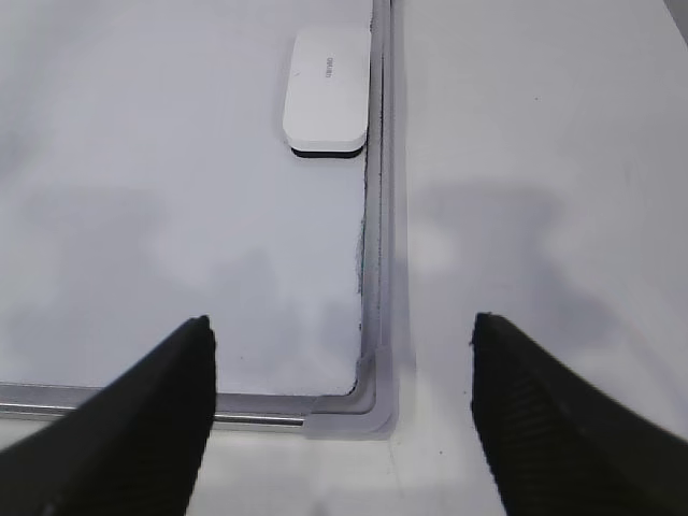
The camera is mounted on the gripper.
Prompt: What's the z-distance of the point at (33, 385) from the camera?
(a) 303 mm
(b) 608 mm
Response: a

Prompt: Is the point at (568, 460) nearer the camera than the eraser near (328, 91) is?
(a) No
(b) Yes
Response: b

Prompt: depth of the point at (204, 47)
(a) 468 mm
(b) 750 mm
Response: a

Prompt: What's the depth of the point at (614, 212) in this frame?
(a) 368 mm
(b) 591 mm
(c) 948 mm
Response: a

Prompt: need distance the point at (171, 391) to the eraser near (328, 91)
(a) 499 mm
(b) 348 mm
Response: b

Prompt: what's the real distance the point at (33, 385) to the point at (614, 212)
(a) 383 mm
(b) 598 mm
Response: a

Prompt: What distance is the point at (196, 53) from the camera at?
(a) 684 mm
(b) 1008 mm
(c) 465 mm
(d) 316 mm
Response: c

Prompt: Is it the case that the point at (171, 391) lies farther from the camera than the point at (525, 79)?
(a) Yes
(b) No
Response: b

